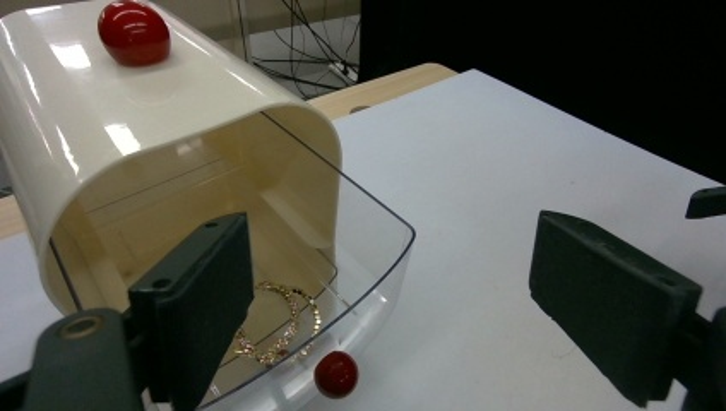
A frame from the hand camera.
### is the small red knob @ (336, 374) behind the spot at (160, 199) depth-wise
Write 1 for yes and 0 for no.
0

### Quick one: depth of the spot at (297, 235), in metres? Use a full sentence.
Measured from the camera, the spot at (297, 235) is 0.242 m away.

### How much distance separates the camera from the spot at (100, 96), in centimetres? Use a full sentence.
The distance from the camera to the spot at (100, 96) is 13.8 cm.

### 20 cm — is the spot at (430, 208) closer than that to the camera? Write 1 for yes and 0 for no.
0

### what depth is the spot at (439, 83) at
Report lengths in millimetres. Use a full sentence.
The spot at (439, 83) sits 636 mm from the camera.

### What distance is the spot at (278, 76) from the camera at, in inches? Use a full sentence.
Along the camera's viewing axis, the spot at (278, 76) is 75.3 in out.

